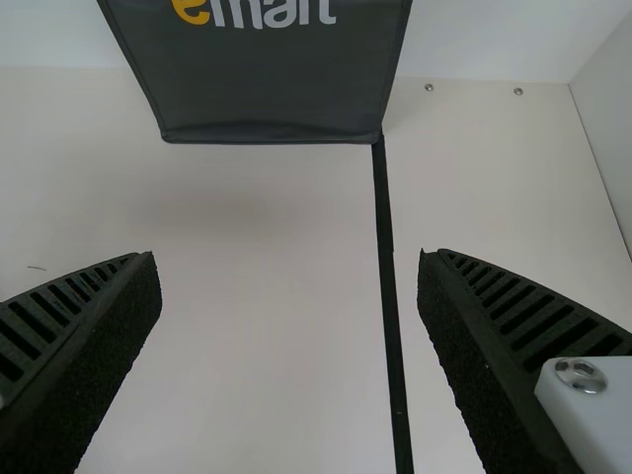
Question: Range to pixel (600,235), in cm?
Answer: 50.0

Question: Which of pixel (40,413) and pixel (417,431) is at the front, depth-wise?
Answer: pixel (40,413)

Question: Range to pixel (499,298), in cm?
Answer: 9.0

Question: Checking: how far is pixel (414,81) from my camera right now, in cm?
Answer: 59.8

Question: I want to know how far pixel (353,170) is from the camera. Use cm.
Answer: 52.2

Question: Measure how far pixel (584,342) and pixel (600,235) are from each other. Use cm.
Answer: 53.3

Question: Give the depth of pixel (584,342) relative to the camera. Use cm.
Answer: 7.4

